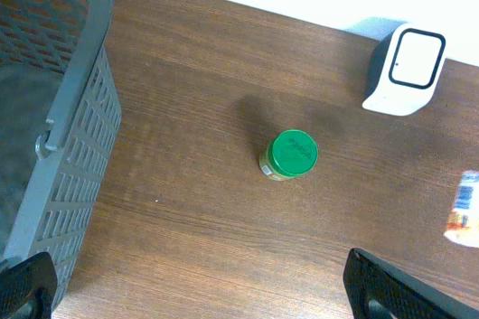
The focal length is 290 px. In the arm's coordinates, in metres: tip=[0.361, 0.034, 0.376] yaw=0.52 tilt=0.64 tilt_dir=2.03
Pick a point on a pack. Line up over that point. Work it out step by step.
Pack: at (472, 210)
Where the gripper would land: (190, 228)
Offset right in the picture ≈ 0.315 m
Offset up in the picture ≈ 0.028 m
Picture right, in the arm's axes = (cos(yaw), sin(yaw)) = (cos(0.52), sin(0.52)) = (0.868, 0.497)
Picture up, in the arm's axes = (-sin(yaw), cos(yaw)) = (-0.497, 0.868)
Move = offset right × picture right + offset up × picture up = 0.315 × (0.868, 0.497) + 0.028 × (-0.497, 0.868) = (0.260, 0.181) m
Goal = tip + move = (0.361, 0.034) + (0.260, 0.181) = (0.621, 0.215) m
Distance to move = √(0.260² + 0.181²) = 0.317 m
Lined up already (within 0.02 m)? 0.317 ≥ 0.02, so no
